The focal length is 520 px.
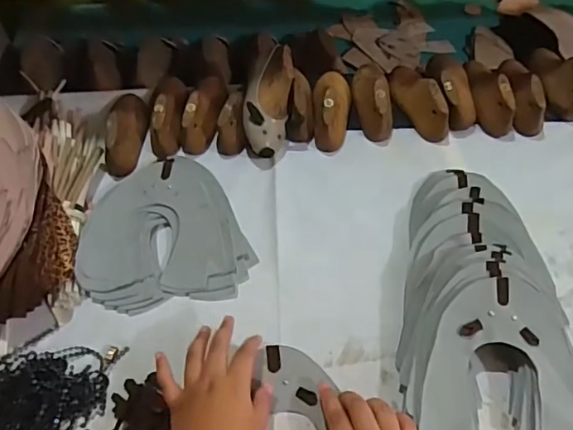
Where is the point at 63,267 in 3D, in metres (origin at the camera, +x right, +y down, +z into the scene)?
(-0.233, 0.055, 0.543)

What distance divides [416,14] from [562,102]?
0.471 m

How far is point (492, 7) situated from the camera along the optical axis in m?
1.099

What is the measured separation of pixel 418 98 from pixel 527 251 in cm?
24.4

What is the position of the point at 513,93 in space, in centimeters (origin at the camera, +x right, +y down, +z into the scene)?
(29.1, -15.7, 66.7)

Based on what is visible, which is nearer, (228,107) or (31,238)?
(31,238)

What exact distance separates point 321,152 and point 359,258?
0.166 m

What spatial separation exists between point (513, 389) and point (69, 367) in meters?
0.432

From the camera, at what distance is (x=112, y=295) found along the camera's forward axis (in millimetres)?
568

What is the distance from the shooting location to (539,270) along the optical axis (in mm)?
567

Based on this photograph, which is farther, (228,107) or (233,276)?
(228,107)

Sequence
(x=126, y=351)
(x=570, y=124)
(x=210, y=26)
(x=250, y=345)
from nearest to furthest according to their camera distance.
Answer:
(x=250, y=345)
(x=126, y=351)
(x=570, y=124)
(x=210, y=26)

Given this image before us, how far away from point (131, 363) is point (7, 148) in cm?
25.9

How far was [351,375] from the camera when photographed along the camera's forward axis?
516 mm

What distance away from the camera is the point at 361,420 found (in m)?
0.452

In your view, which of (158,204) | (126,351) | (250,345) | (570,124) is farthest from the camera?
(570,124)

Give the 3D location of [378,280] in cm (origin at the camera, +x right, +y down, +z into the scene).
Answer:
(10.3, 7.3, 57.9)

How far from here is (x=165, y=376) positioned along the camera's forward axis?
0.467m

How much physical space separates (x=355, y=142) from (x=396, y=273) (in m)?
0.202

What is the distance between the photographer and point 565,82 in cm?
69.8

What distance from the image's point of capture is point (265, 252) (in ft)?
1.959

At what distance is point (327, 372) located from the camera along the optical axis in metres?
0.517

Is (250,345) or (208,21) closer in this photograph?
(250,345)
